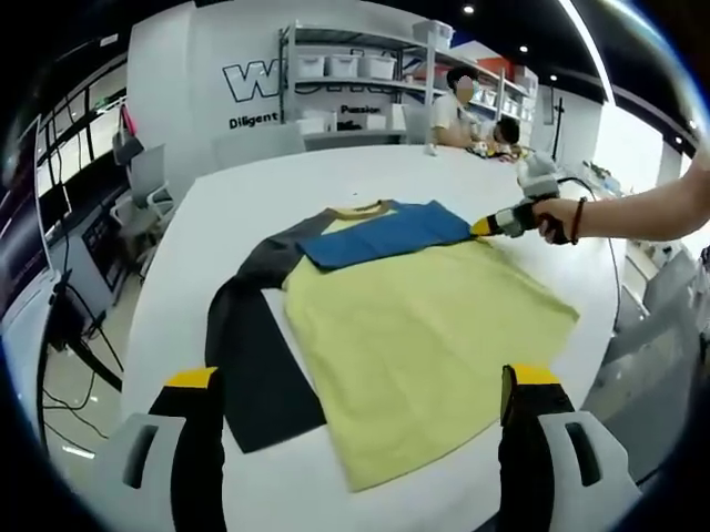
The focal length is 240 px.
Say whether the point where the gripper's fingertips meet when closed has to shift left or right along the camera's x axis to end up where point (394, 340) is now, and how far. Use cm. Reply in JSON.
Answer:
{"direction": "right", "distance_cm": 3.8}

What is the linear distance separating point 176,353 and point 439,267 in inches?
14.54

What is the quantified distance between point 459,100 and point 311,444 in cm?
182.4

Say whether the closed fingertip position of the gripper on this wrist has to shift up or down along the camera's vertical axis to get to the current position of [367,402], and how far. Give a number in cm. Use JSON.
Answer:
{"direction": "down", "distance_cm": 6.9}

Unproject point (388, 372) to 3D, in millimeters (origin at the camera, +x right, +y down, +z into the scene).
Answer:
(27, 101, 204)

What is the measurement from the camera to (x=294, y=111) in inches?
65.17

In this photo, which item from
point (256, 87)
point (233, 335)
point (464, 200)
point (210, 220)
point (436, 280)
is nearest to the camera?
point (233, 335)

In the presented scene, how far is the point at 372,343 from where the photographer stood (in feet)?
0.760

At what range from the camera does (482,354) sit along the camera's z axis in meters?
0.215

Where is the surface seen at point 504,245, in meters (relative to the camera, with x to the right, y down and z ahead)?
(0.274, -0.038, 0.387)

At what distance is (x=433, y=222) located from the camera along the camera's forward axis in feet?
1.409

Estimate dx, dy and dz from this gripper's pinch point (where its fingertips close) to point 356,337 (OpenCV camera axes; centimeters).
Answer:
(-0.1, 2.4, 11.2)

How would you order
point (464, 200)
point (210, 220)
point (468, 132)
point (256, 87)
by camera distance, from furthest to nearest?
point (256, 87) > point (468, 132) > point (464, 200) > point (210, 220)

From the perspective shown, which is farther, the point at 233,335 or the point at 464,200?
the point at 464,200

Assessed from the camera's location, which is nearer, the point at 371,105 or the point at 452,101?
the point at 452,101

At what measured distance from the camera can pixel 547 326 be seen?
0.236 m

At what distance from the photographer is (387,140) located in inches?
100.30

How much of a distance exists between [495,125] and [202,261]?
2.349 m

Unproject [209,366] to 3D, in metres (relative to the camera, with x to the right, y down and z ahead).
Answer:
(-0.155, 0.104, 0.189)

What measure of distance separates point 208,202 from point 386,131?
6.893 feet

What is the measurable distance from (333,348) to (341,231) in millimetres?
222

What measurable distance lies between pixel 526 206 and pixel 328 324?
1.089 ft

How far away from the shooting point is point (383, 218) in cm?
43.3

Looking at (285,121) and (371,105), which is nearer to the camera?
(285,121)

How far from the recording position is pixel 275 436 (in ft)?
0.497

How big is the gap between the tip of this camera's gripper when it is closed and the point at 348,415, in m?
0.090

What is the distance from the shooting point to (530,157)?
0.280 metres
